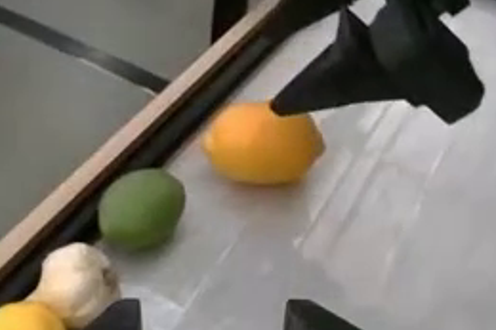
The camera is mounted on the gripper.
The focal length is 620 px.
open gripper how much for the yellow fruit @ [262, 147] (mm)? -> 52 mm.
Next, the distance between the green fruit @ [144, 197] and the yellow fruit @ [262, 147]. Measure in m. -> 0.086 m.
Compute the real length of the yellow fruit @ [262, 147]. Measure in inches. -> 3.1 in.
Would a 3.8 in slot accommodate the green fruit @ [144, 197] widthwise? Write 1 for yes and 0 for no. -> 1
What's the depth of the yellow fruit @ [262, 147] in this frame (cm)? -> 39.4 cm.
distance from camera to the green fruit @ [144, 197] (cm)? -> 36.6 cm.
